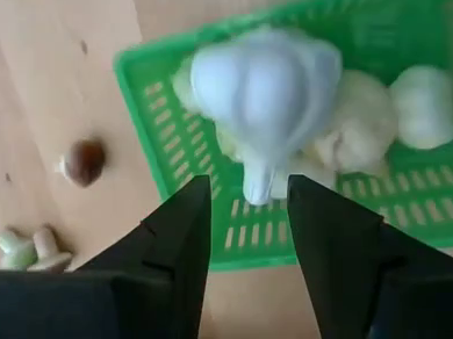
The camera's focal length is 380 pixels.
- Should a rope on the green basket at pixel (x=443, y=14) be pulled rightwards to centre it in the frame?
= no
- If the robot was trying to centre the green basket at pixel (x=443, y=14), did its aim overshoot to the left?
= yes
